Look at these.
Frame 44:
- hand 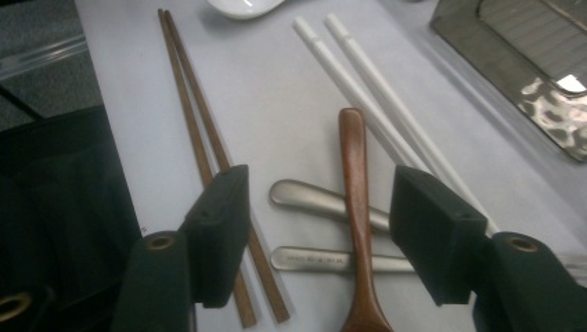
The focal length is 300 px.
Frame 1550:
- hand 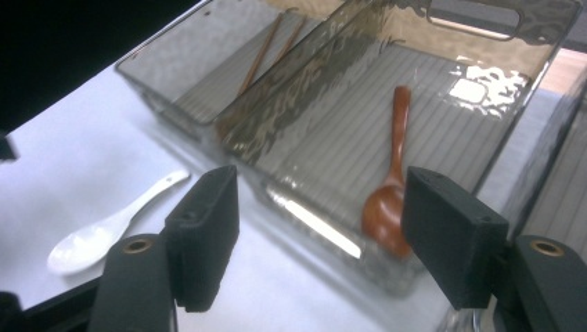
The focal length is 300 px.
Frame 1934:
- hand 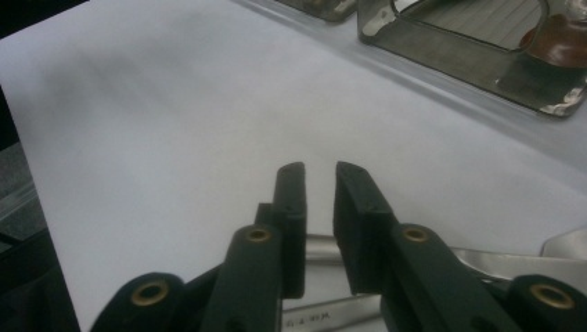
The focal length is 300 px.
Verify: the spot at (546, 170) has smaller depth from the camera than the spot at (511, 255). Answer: no
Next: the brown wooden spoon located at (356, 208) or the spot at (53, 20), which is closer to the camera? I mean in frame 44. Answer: the brown wooden spoon located at (356, 208)
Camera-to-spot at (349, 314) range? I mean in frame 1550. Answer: approximately 209 mm
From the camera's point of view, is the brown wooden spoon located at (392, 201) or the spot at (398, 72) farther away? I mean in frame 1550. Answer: the spot at (398, 72)
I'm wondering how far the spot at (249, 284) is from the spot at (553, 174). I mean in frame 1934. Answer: approximately 169 mm
